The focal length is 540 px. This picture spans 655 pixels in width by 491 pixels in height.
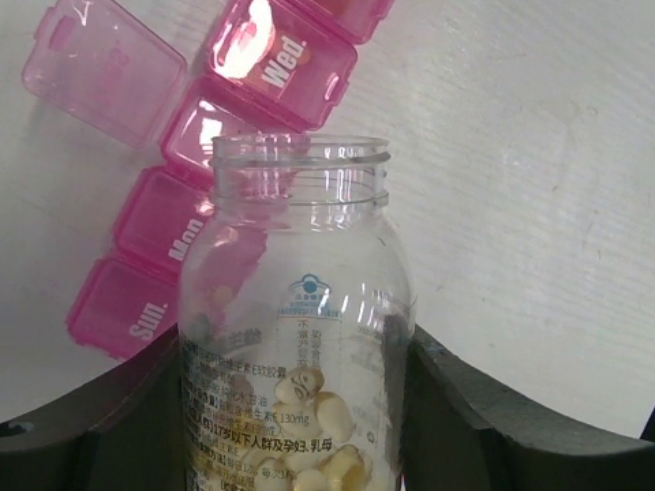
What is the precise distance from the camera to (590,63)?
0.683 ft

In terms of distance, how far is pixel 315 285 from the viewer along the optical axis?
0.099 metres

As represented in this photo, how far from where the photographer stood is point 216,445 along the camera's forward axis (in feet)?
0.341

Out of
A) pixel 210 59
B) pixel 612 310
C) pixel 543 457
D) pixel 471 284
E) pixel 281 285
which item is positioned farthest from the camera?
pixel 612 310

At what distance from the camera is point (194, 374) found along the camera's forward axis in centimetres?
10.7

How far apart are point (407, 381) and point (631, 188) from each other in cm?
15.8

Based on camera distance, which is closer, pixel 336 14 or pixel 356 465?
pixel 356 465

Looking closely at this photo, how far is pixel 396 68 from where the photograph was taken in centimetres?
18.5

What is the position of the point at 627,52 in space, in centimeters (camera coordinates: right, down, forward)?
(11.5, -7.4, 21.2)

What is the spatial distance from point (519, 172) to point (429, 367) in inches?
4.95

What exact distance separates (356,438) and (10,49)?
14.1 centimetres

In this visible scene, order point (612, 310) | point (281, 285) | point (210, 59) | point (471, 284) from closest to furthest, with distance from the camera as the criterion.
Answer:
point (281, 285) < point (210, 59) < point (471, 284) < point (612, 310)

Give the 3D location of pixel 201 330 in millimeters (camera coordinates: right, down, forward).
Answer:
(-25, 17, 105)

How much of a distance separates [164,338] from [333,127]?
9.4cm

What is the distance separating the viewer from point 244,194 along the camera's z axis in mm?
102

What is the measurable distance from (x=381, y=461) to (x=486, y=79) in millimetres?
143

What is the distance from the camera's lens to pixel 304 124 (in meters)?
0.160

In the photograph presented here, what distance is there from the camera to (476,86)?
19.6cm

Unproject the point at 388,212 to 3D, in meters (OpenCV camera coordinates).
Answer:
(0.021, -0.012, 0.193)

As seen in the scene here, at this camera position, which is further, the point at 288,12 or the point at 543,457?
the point at 288,12

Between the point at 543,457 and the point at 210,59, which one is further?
the point at 210,59

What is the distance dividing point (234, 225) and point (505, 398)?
5.8 centimetres

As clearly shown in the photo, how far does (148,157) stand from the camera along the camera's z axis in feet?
0.540
